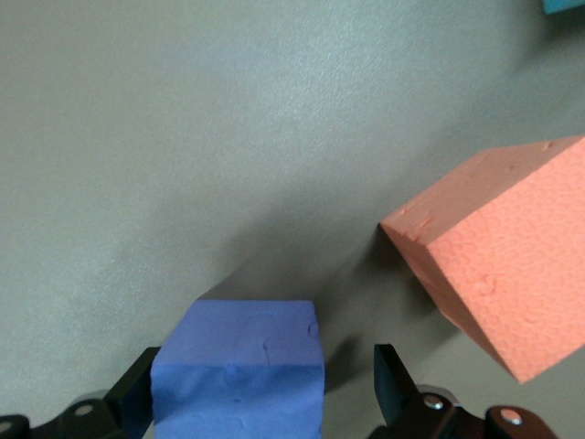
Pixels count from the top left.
### What distance separates the spot at (x=398, y=94) from the camera? Answer in a sentence.
From where the picture was taken, the spot at (x=398, y=94) is about 16.2cm away.

### Which is the closer of the two, the spot at (x=407, y=94) or the spot at (x=566, y=263)? Answer in a sentence.
In the comparison between the spot at (x=407, y=94) and the spot at (x=566, y=263), the closer to the camera is the spot at (x=566, y=263).

### Now find how far the spot at (x=22, y=307) is from the spot at (x=566, y=263). Answer in a sentence.
Taking depth into account, the spot at (x=566, y=263) and the spot at (x=22, y=307) are 23.7cm apart.

### Could you check which is nearer to the camera, the spot at (x=513, y=245) or the spot at (x=22, y=307)? Answer in a sentence.
Comparing the spot at (x=513, y=245) and the spot at (x=22, y=307), the smaller distance from the camera belongs to the spot at (x=513, y=245).

### Any idea how far the spot at (x=407, y=94) is from the spot at (x=512, y=121)? Answer in a sentence.
Measured in 3D, the distance from the spot at (x=407, y=94) to the spot at (x=512, y=121) is 5.1cm.

### Work out how far the spot at (x=431, y=325) is from the camera's viewpoint. Answer in a sentence.
From the look of it, the spot at (x=431, y=325) is 17.9cm from the camera.

